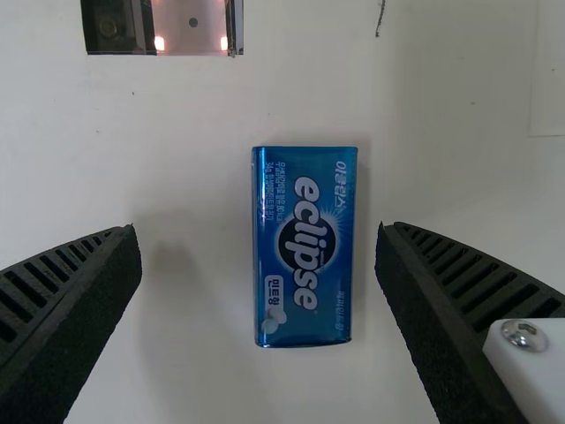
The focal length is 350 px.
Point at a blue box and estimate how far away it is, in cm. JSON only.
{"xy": [303, 185], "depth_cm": 12.7}
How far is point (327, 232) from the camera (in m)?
0.130
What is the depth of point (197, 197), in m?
0.142
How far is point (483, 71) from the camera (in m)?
0.142
